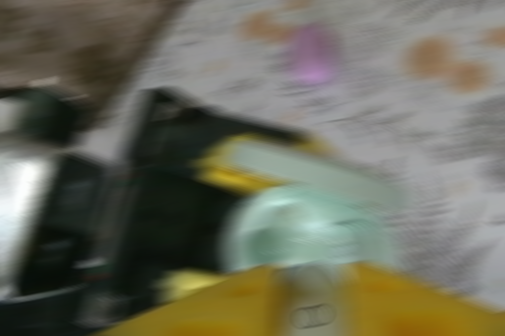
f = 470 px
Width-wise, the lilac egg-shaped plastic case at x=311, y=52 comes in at 4.5 centimetres.
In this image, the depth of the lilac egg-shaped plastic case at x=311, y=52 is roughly 44.2 centimetres.
